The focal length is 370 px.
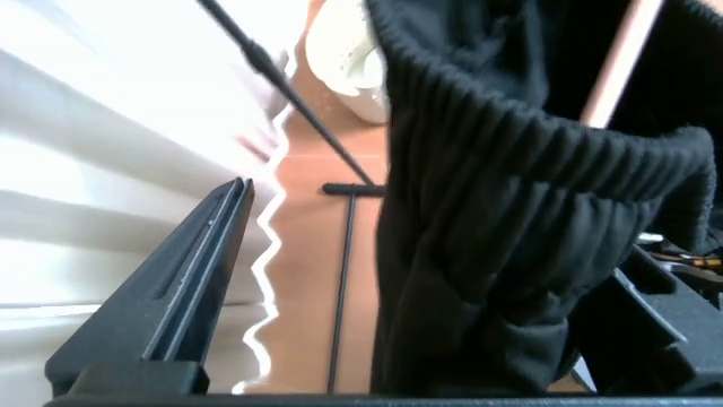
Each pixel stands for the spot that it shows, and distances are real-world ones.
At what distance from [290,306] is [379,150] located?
2.136ft

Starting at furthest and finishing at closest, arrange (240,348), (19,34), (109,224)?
(240,348), (109,224), (19,34)

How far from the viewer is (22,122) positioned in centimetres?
63.8

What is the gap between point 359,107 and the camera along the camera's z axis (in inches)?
49.36

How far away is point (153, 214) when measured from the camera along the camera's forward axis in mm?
913

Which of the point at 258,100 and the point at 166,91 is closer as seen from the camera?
the point at 166,91

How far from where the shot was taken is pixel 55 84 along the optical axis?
67.8 cm

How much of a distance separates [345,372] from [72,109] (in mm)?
1033

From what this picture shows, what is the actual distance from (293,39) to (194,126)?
69.2cm

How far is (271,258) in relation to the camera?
4.638 feet

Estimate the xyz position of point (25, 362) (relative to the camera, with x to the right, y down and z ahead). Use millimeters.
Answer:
(-587, 276, 650)

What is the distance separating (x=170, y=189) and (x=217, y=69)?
0.390 metres

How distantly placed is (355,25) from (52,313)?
1206 mm

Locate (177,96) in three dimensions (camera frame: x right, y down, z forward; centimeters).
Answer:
(-47.9, -29.1, 97.8)

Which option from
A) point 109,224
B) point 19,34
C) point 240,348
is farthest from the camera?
point 240,348

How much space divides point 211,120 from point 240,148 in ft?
0.521

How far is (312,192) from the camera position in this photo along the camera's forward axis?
55.73 inches

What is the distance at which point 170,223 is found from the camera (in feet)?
3.121

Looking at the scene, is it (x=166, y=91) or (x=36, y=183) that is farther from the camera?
(x=166, y=91)

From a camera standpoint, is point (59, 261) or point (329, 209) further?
point (329, 209)

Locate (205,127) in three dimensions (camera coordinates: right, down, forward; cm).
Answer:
(-45.0, -23.2, 108.5)

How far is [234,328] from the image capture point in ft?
3.862

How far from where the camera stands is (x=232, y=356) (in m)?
1.192
